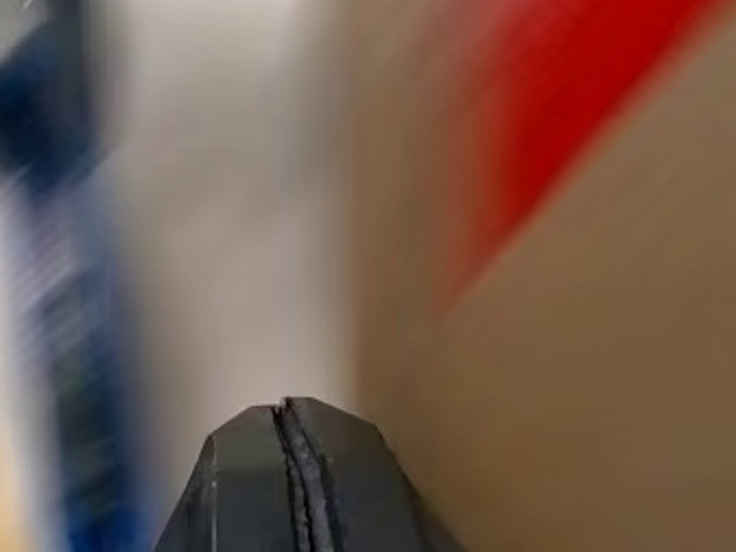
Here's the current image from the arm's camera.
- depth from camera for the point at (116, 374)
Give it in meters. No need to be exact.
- Approximately 0.12 meters.
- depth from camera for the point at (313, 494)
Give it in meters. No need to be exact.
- Approximately 0.07 meters.
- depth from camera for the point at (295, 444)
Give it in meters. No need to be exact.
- Approximately 0.08 meters.
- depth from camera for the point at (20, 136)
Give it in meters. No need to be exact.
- Approximately 0.13 meters.
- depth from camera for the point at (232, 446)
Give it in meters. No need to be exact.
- Approximately 0.08 meters.
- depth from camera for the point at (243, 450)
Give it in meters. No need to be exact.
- Approximately 0.08 meters.
